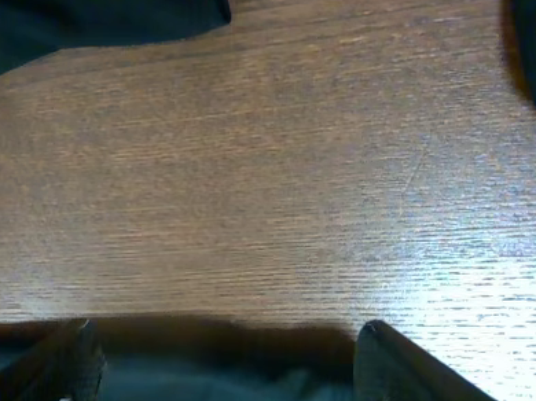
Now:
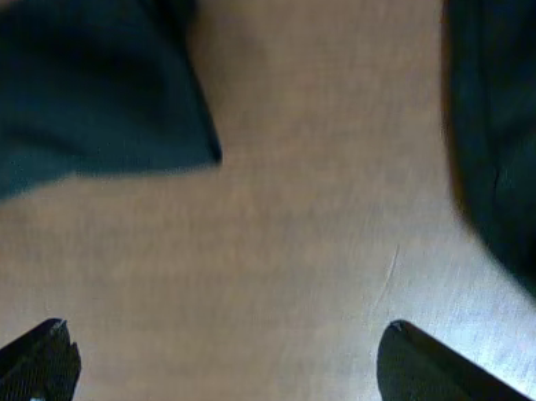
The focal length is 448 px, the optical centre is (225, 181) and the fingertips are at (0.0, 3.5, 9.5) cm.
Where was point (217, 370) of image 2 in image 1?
[229, 261]
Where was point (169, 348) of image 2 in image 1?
[177, 240]
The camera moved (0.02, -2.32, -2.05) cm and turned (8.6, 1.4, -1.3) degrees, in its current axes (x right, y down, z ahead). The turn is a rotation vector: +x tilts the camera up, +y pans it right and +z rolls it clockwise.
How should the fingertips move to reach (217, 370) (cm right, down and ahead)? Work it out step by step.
In image 1: (229, 261)
Lens distortion: small
Corrected for the turn = (229, 261) rotated by (-8.6, -1.4, 1.3) degrees = (215, 333)
Parallax in y = 333 - 370 = -37 px
Pixels from centre = 333 - 181 = 152 px
Depth = (focal length × move down - pixels from centre × move ahead) / parallax = (448 × (-2.32) - 152 × (-2.05)) / (-37) = (-1039.36 - (-311.6)) / (-37) = -727.76 / (-37) = 19.7 cm
Right of the camera = (x - centre x) × depth / focal length = (217 - 225) × 19.7 / 448 = -0.4 cm
Down from the camera = (y - centre y) × depth / focal length = (370 - 181) × 19.7 / 448 = 8.3 cm
From the fingertips = (right, down, depth) - fingertips = (-0.4, 8.3, 19.7) - (0.0, 3.5, 9.5) = (-0.4, 4.8, 10.2) cm
Would closing now pinch that exact spot? no
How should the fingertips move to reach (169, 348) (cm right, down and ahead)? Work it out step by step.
In image 1: (177, 240)
Lens distortion: small
Corrected for the turn = (177, 240) rotated by (-8.6, -1.4, 1.3) degrees = (162, 309)
Parallax in y = 309 - 348 = -39 px
Pixels from centre = 309 - 181 = 128 px
Depth = (focal length × move down - pixels from centre × move ahead) / parallax = (448 × (-2.32) - 128 × (-2.05)) / (-39) = (-1039.36 - (-262.4)) / (-39) = -776.96 / (-39) = 19.9 cm
Right of the camera = (x - centre x) × depth / focal length = (169 - 225) × 19.9 / 448 = -2.5 cm
Down from the camera = (y - centre y) × depth / focal length = (348 - 181) × 19.9 / 448 = 7.4 cm
From the fingertips = (right, down, depth) - fingertips = (-2.5, 7.4, 19.9) - (0.0, 3.5, 9.5) = (-2.5, 3.9, 10.4) cm
Would closing now pinch that exact spot? no
